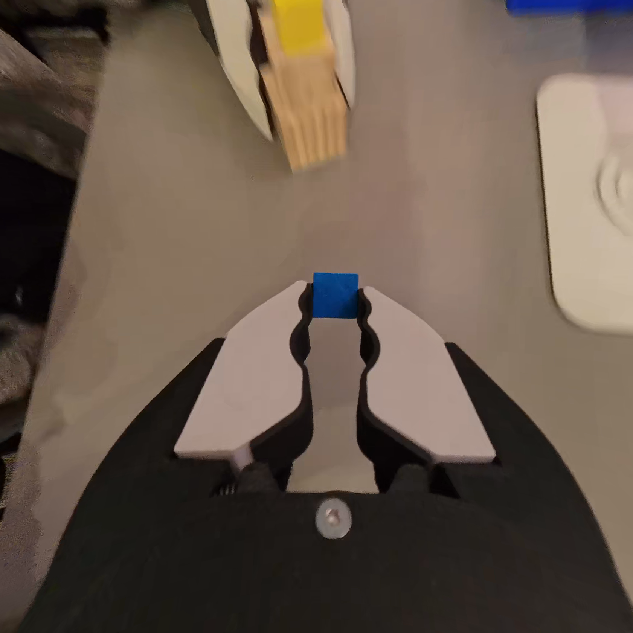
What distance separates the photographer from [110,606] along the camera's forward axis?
44mm

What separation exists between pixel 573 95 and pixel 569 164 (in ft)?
0.237

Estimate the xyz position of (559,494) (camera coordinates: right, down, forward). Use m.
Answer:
(0.046, 0.034, 0.056)

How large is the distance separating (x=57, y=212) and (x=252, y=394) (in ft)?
1.105

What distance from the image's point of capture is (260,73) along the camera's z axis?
222 millimetres

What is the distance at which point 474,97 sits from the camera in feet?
0.868

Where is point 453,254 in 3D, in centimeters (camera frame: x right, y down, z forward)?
(11.4, -5.1, 24.1)

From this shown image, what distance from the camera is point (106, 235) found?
266mm

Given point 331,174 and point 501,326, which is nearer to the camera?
point 501,326

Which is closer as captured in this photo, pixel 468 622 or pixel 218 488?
pixel 468 622

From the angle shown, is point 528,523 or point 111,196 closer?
point 528,523

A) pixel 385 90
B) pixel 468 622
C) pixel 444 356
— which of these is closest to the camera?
pixel 468 622

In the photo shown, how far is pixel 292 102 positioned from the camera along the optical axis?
0.667ft

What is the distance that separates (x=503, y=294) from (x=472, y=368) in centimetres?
18.5

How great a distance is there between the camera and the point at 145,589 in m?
0.046

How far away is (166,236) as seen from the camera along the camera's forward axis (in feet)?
0.860

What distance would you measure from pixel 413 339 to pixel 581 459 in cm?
21.6

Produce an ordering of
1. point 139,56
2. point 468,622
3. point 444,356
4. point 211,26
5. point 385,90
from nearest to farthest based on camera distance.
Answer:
point 468,622, point 444,356, point 211,26, point 385,90, point 139,56

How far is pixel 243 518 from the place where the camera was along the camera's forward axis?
0.052 m

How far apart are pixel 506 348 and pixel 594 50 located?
30.4cm

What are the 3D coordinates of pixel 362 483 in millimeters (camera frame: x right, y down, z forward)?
(33, 117, 217)

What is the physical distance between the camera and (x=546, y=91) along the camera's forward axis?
0.256 meters

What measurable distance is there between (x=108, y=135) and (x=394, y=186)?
264mm
